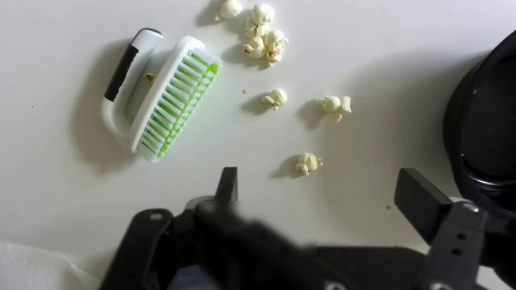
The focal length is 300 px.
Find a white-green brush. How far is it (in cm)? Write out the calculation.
Position in the image: (183, 79)
Edges: (120, 141), (188, 36)
Apparent size = √((188 - 120)² + (141 - 36)²) = 125 px
Real size ≈ 10.0 cm
Distance = focal length × real size / apparent size = 300 × 10.0 / 125 = 24.0 cm
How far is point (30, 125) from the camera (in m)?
0.257
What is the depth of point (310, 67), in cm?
25.5
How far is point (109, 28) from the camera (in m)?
0.240
